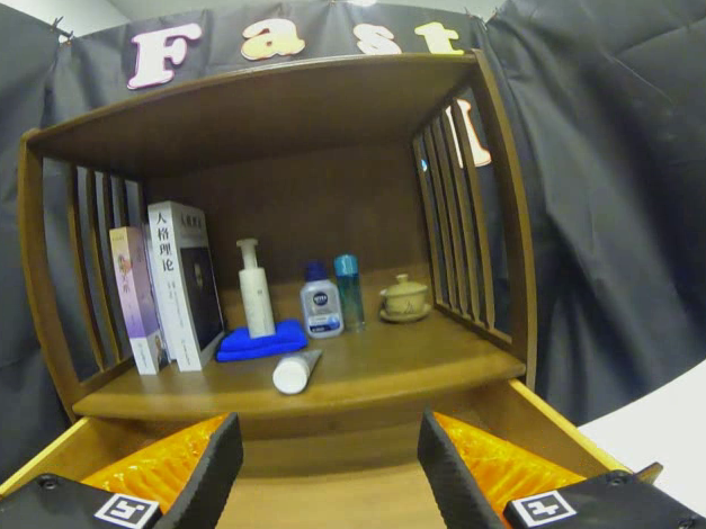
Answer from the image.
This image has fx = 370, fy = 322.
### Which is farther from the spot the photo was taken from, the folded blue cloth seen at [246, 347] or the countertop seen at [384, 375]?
The folded blue cloth.

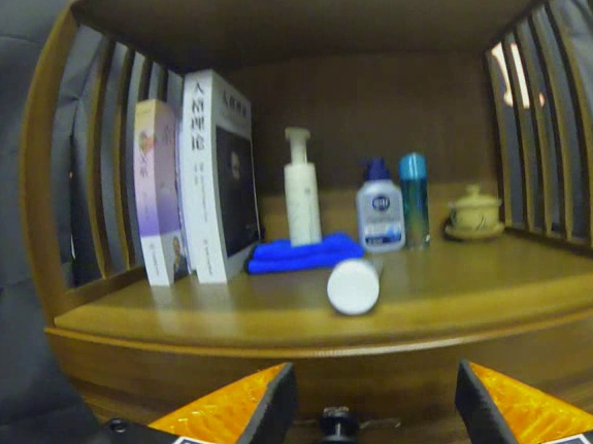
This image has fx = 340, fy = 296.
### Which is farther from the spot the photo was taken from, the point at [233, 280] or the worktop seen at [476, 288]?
The point at [233, 280].

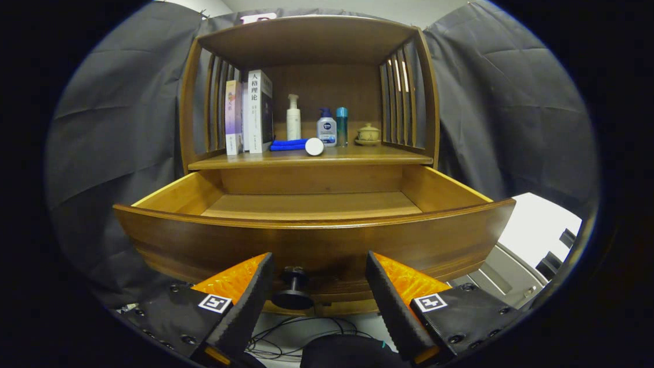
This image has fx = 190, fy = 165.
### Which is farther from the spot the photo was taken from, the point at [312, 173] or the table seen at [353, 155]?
The point at [312, 173].

